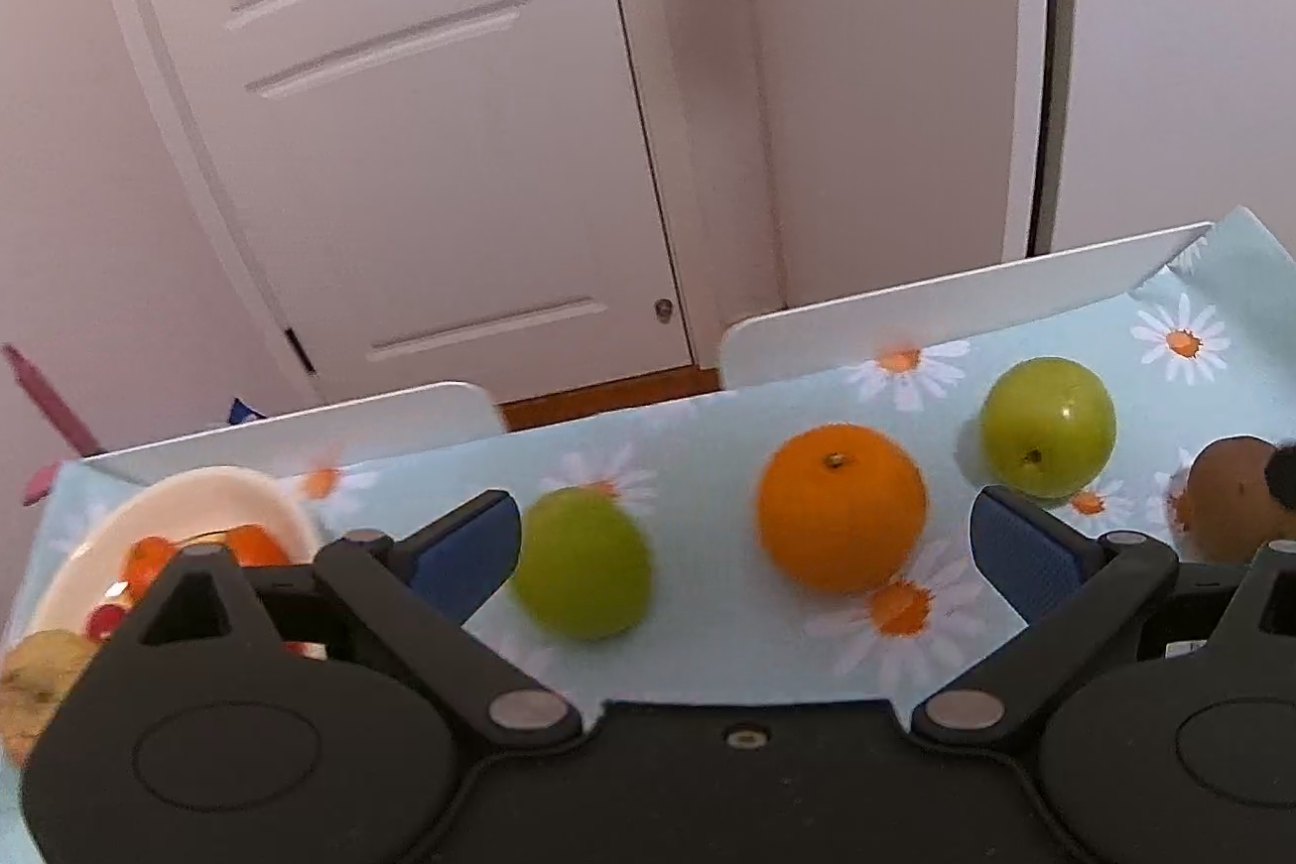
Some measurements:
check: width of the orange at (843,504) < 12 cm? Yes
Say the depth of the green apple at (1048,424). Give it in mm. 251 mm
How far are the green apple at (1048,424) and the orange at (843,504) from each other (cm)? 8.2 cm
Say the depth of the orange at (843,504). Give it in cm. 23.5 cm
